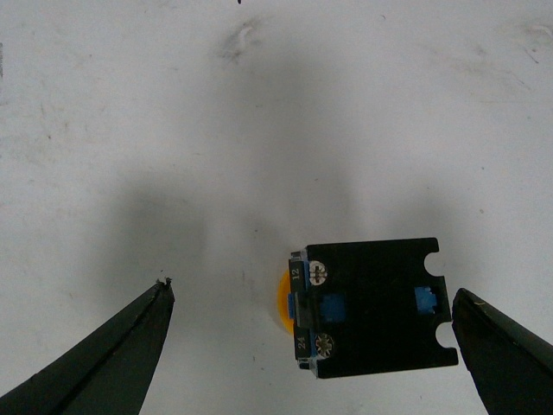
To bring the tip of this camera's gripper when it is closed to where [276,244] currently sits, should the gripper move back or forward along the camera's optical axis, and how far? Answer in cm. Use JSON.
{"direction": "forward", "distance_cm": 5.4}

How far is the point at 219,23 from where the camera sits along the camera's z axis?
7.13 inches

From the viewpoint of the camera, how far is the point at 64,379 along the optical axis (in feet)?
0.209

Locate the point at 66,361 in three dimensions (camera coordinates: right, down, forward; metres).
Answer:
(-0.042, 0.030, 0.068)

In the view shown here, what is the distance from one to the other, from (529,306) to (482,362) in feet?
0.313

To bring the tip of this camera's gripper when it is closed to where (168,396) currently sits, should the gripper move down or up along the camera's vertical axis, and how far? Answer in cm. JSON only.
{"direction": "down", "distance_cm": 5.3}

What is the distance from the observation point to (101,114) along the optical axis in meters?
0.164

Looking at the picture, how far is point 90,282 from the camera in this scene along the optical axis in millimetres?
146

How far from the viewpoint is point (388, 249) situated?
85 mm

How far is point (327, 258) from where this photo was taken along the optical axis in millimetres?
83

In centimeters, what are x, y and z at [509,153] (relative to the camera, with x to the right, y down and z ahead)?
(12.0, -3.1, 17.6)

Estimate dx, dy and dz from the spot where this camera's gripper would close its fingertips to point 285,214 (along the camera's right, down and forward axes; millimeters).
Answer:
(-5, -20, 57)

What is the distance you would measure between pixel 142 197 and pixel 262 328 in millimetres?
79

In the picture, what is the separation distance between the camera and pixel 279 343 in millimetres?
145

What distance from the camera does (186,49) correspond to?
0.176 metres

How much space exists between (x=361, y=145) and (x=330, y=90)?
0.110 feet

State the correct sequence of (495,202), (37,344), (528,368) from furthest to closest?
(495,202)
(37,344)
(528,368)

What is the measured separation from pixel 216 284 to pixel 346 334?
82mm

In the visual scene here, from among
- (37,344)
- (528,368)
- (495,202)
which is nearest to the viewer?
(528,368)

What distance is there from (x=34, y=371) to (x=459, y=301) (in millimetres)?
158

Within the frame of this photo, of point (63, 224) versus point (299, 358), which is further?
point (63, 224)

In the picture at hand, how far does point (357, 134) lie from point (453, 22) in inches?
3.67

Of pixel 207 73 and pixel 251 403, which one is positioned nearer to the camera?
pixel 251 403

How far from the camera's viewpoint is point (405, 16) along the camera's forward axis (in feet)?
0.627

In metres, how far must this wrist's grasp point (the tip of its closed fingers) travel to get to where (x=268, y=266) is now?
0.053

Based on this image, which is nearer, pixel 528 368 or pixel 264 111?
pixel 528 368

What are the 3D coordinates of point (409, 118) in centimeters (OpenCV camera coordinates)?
(6.8, -4.8, 17.6)
